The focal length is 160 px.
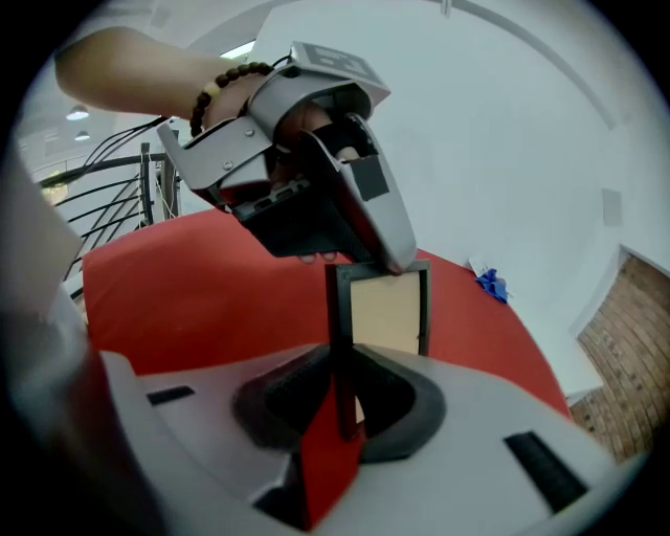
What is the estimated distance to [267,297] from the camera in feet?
0.770

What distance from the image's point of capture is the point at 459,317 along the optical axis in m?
0.300

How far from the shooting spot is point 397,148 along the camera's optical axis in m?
0.524

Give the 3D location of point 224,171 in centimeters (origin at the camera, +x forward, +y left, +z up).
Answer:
(8.7, 7.9, 6.7)

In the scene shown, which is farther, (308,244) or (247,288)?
(247,288)

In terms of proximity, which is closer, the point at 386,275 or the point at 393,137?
the point at 386,275

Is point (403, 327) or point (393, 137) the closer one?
point (403, 327)

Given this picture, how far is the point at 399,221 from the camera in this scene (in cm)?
10.6

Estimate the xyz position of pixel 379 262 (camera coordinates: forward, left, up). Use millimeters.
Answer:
(120, -32, 4)

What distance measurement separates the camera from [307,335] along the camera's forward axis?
197 millimetres

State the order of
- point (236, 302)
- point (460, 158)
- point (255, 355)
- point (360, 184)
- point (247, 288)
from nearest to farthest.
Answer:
point (360, 184), point (255, 355), point (236, 302), point (247, 288), point (460, 158)

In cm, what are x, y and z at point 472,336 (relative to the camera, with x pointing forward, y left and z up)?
(25.3, -27.9, -14.5)

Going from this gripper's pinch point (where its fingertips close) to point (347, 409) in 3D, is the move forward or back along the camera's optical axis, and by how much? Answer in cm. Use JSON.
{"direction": "back", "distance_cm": 2.0}

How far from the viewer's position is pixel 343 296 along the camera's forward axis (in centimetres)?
9.6

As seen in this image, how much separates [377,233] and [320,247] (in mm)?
50

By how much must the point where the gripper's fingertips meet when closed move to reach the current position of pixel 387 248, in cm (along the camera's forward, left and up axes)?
(0.3, -4.3, 6.6)

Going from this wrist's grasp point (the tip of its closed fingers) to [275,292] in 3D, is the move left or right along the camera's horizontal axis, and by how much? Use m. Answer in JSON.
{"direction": "left", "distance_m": 0.095}

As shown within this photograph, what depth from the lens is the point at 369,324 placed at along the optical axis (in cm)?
10.9

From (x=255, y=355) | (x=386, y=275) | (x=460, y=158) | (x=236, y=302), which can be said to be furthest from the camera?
(x=460, y=158)

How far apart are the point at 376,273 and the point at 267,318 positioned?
16.7 cm

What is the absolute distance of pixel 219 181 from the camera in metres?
0.089

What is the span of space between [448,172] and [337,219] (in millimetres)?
670

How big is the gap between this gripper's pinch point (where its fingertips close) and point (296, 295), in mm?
161

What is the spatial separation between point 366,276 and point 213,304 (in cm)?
22.4

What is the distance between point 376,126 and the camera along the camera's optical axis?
0.505 meters

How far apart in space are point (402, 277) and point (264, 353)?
0.563ft

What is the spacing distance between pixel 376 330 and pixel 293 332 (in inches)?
5.06
